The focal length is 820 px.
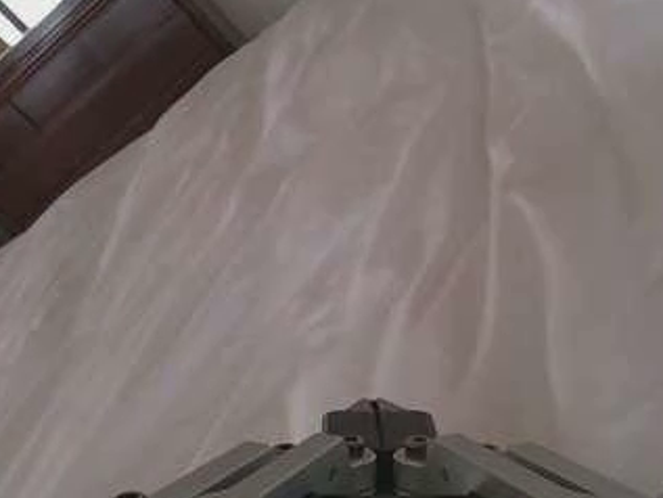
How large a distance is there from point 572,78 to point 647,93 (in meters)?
0.083

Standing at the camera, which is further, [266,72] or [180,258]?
[266,72]

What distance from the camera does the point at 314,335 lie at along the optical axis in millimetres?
519

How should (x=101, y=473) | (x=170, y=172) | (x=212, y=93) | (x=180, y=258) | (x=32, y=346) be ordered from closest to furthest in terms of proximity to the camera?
(x=101, y=473)
(x=180, y=258)
(x=32, y=346)
(x=170, y=172)
(x=212, y=93)

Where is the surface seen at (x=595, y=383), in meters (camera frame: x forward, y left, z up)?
(0.321, -0.103, -0.053)

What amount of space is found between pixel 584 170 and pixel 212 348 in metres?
0.303

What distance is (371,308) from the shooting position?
1.586 ft

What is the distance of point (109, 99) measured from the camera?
3000mm

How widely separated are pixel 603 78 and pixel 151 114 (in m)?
2.695

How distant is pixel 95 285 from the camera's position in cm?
96.0

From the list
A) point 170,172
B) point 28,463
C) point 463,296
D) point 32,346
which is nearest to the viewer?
point 463,296

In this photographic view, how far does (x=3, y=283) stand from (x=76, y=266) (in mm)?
335

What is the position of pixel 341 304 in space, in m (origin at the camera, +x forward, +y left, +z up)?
(0.519, -0.007, -0.035)

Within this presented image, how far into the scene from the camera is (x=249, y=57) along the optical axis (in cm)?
142.5

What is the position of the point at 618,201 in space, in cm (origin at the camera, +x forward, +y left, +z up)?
(39.1, -13.7, 2.2)

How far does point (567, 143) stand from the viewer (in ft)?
1.533

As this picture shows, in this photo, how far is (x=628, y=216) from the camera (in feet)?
1.242

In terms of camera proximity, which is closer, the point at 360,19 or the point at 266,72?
the point at 360,19

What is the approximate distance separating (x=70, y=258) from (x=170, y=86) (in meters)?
1.981

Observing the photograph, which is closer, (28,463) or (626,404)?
(626,404)

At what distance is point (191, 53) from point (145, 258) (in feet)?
7.281

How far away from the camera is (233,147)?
0.984m

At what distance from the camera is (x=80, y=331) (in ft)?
2.786
